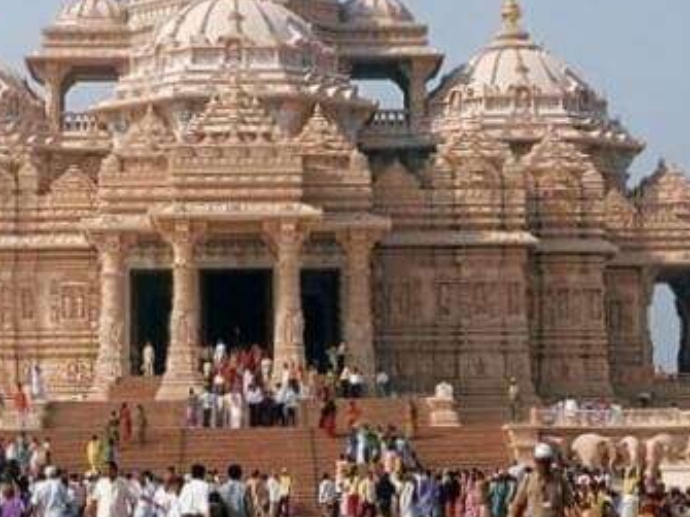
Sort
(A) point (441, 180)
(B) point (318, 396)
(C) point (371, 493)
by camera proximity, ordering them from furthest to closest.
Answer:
(A) point (441, 180), (B) point (318, 396), (C) point (371, 493)

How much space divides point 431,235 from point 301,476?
723 inches

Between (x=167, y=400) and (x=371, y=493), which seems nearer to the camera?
(x=371, y=493)

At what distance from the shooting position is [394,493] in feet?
154

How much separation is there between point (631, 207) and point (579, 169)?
3508mm

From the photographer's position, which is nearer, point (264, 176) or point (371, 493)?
point (371, 493)

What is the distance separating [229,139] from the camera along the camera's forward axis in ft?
216

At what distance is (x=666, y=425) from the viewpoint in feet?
194

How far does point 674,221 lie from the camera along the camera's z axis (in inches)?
3040

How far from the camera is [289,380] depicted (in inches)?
2338

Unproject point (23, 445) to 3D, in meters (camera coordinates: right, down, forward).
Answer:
(-6.48, 3.78, 53.52)

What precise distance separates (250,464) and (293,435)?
2.22 m

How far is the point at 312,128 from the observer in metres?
69.5

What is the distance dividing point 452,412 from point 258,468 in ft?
27.5

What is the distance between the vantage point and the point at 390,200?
70.9 meters

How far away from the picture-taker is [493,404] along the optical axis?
226 ft

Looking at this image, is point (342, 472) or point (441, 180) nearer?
point (342, 472)

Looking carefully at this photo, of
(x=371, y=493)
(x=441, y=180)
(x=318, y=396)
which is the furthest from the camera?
(x=441, y=180)

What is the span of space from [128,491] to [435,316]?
37441 mm

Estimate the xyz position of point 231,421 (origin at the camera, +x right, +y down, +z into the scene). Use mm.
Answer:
(-2435, 3499, 57229)

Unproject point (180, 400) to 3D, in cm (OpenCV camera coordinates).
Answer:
(-383, 331, 6189)

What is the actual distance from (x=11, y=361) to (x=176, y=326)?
7150 mm

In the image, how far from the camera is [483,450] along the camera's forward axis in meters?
56.5
